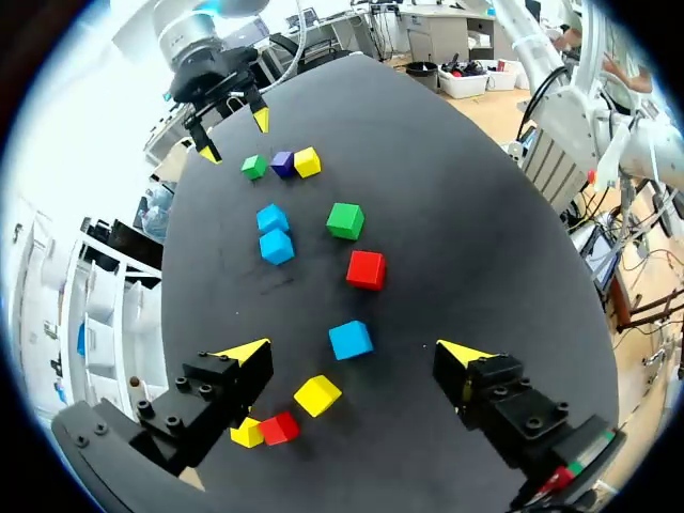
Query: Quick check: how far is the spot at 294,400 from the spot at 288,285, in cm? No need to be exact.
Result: Approx. 14 cm.
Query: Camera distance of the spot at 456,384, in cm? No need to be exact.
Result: Approx. 8 cm.
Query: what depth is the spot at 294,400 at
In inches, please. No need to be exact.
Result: Approx. 8 in.
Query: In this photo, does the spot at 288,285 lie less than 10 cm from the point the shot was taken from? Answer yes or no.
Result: No.
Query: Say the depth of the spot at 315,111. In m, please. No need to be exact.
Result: Approx. 0.40 m.
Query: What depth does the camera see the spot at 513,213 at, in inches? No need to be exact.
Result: Approx. 9 in.
